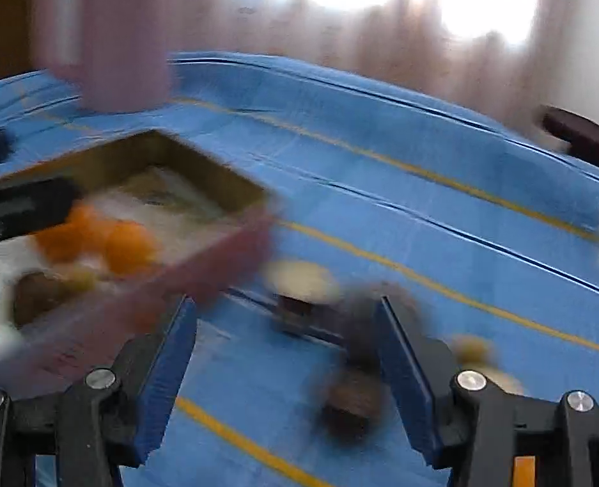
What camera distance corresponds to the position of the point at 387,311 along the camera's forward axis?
108 millimetres

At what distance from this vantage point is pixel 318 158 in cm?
38.9

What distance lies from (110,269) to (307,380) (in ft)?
0.42

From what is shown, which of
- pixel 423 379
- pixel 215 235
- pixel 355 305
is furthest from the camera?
pixel 215 235

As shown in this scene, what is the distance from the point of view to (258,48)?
1106mm

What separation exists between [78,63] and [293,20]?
3.054ft

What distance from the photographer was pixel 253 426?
16.7 cm

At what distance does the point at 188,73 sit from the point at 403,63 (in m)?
1.12

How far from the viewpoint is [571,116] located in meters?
1.69

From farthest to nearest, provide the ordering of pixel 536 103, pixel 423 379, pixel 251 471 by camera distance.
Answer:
pixel 536 103 > pixel 251 471 > pixel 423 379

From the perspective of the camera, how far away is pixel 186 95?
1.621ft

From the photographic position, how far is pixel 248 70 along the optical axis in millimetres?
476

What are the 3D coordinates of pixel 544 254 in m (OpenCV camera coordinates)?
(0.221, 0.015, 0.306)

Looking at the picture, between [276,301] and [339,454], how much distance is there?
0.279 feet

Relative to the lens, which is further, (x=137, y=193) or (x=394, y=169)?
(x=394, y=169)

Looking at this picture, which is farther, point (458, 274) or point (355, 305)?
point (458, 274)

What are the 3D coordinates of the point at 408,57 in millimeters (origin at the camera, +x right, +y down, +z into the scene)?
(438, -714, 1373)

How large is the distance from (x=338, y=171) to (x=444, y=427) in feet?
1.05

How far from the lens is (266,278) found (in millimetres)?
249

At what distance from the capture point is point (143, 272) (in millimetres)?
180

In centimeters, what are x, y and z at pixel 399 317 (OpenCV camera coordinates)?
(2.7, 2.1, 10.4)

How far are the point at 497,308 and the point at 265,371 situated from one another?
0.17 m

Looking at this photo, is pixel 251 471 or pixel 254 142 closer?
pixel 251 471
